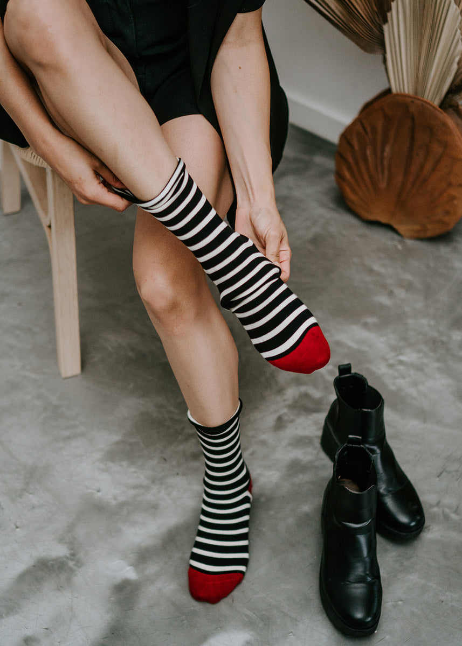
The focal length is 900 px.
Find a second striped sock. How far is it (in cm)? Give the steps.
Location: (220, 514)
Opposite edges: (215, 602), (240, 402)
Apparent size = √((240 - 215)² + (602 - 402)²) = 202 px
Actual size ≈ 26.2 cm
Depth = focal length · actual size / apparent size = 900 · 26.2 / 202 = 116.7 cm
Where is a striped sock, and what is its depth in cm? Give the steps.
Location: (242, 278)
Opposite edges: (166, 187), (317, 367)
Apparent size = √((317 - 166)² + (367 - 187)²) = 235 px
Actual size ≈ 27.6 cm
Depth = focal length · actual size / apparent size = 900 · 27.6 / 235 = 105.7 cm
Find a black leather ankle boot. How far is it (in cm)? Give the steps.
Location: (350, 543)
Opposite edges: (352, 437), (352, 635)
Apparent size = 635 - 437 = 198 px
Actual size ≈ 24.2 cm
Depth = focal length · actual size / apparent size = 900 · 24.2 / 198 = 110.0 cm
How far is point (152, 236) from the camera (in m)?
1.11
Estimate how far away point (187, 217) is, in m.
1.02
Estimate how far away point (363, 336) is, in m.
1.51
